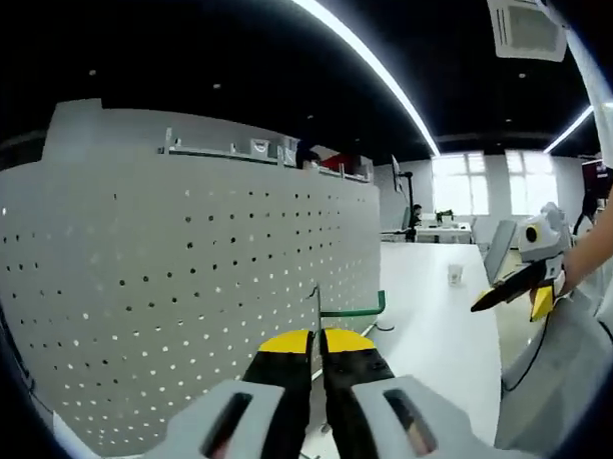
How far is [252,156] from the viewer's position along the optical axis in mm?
2473

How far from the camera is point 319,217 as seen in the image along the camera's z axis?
1.103 feet

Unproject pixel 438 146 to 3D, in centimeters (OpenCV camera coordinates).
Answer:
(339.3, -216.7, 441.3)

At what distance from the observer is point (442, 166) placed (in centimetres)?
479.9

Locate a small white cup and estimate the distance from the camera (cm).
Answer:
(455, 274), 69.2 cm

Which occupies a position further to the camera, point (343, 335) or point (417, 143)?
point (417, 143)

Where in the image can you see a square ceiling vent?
[526, 26]

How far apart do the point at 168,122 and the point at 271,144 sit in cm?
148.4

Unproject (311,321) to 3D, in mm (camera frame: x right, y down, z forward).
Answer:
(7, 151, 326)

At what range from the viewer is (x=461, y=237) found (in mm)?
3076

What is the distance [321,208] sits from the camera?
1.118 ft

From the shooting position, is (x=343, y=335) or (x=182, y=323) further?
(x=182, y=323)

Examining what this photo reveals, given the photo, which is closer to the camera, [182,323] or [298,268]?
[182,323]

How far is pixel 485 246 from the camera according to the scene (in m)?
4.061

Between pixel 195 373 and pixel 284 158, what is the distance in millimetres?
2763

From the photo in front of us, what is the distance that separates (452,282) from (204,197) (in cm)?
89.1

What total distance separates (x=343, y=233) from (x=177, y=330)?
1.024 ft

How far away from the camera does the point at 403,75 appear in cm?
209.2

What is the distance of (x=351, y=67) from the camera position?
2.002 m

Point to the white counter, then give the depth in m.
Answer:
(440, 326), 0.445 m
